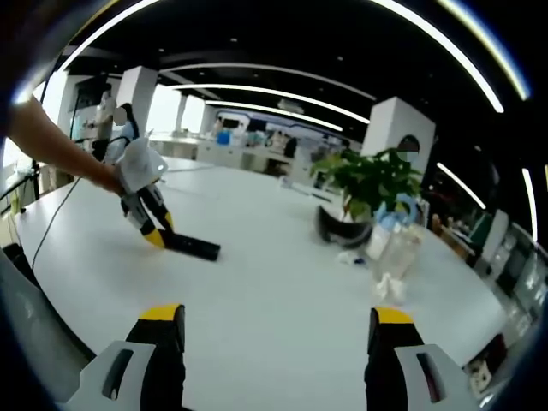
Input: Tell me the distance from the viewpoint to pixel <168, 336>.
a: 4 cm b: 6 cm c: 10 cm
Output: b
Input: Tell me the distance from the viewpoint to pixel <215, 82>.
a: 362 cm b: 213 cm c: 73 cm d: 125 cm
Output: a
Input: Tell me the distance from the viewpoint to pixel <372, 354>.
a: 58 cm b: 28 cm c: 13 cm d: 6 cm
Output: d
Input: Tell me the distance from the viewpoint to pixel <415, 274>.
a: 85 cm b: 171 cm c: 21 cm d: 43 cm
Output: d
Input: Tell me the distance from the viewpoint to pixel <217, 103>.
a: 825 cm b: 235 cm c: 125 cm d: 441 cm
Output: d
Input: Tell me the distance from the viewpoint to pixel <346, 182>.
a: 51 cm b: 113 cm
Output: a
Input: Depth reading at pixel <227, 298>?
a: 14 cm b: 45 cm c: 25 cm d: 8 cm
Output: c
